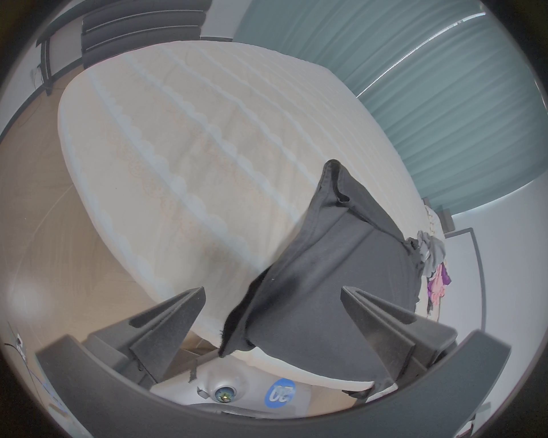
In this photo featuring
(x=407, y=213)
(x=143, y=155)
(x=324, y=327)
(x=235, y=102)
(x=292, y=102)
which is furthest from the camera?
(x=407, y=213)

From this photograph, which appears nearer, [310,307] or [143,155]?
[143,155]

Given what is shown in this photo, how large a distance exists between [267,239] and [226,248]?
4.6cm

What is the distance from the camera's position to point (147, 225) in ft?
0.351

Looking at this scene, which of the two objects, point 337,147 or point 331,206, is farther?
point 337,147

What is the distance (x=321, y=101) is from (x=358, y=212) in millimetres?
373

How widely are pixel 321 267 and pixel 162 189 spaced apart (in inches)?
7.82

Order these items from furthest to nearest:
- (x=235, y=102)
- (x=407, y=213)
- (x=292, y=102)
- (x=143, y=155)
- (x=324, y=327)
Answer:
1. (x=407, y=213)
2. (x=292, y=102)
3. (x=235, y=102)
4. (x=324, y=327)
5. (x=143, y=155)

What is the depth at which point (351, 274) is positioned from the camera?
20.4 centimetres

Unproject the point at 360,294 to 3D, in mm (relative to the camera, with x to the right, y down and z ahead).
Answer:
(52, 46, 76)

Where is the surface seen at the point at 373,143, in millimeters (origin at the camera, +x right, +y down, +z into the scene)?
(424, -325, 519)

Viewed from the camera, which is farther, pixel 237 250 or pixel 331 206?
pixel 331 206

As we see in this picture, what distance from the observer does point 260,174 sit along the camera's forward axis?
18.0 cm

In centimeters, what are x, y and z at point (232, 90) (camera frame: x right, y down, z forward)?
(-7.1, -22.1, 20.1)

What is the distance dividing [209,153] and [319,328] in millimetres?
245

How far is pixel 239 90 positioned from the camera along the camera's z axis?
8.25 inches

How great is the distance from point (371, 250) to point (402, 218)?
34.5 cm

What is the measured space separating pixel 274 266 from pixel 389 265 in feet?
0.998

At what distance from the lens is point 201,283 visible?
11.9 cm

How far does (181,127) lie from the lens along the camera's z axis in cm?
14.1

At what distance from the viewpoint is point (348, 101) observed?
60.4 cm

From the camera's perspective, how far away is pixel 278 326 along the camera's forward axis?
134 millimetres

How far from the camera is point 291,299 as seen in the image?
14.8cm
